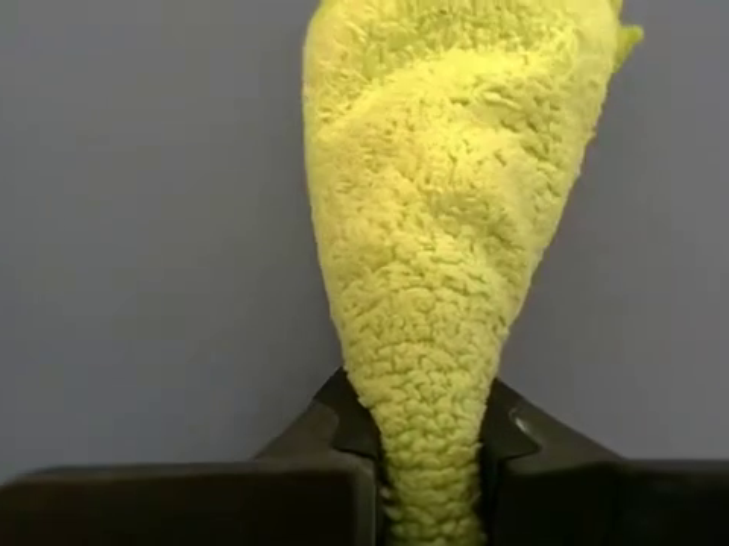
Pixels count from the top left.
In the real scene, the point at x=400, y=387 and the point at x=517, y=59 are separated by fifty-eight millimetres, point to point.
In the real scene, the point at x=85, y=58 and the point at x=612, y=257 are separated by one hundred sixty-four millimetres, point to point.
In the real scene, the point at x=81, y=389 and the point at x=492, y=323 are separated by one hundred sixteen millimetres, point to point.
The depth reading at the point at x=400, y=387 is seventy-four millimetres.
